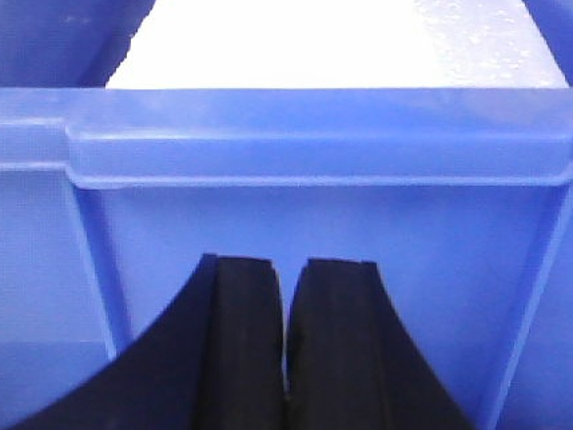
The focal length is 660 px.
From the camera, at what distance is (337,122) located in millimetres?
159

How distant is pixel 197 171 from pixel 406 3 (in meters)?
0.32

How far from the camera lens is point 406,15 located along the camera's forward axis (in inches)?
16.35

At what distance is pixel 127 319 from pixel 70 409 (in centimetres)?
14.5

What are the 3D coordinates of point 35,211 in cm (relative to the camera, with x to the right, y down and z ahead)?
(-6.7, -0.1, 17.4)

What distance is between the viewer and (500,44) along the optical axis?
1.284 feet

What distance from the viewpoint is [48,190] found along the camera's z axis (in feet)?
0.55

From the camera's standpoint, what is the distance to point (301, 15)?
1.355 feet

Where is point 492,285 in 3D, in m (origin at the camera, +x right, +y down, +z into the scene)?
(0.063, 0.021, 0.206)

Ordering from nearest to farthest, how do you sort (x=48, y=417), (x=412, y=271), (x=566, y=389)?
(x=48, y=417) → (x=412, y=271) → (x=566, y=389)

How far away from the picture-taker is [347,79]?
1.188 ft

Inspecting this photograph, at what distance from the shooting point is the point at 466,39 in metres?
0.40

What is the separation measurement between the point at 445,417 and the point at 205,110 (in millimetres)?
103

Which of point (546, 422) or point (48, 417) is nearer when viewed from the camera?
point (48, 417)

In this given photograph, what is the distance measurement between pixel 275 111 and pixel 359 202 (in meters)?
0.03

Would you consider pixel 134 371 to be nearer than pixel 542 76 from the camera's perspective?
Yes

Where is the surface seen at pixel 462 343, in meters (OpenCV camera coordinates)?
(0.060, 0.044, 0.232)

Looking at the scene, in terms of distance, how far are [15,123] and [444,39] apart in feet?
0.97

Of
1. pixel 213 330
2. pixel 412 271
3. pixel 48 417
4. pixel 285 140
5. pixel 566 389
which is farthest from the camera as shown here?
pixel 566 389

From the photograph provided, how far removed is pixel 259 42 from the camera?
39.2 cm

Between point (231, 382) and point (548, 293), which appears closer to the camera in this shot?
point (231, 382)

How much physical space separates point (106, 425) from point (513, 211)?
0.459 ft

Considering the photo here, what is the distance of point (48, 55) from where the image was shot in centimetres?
40.6
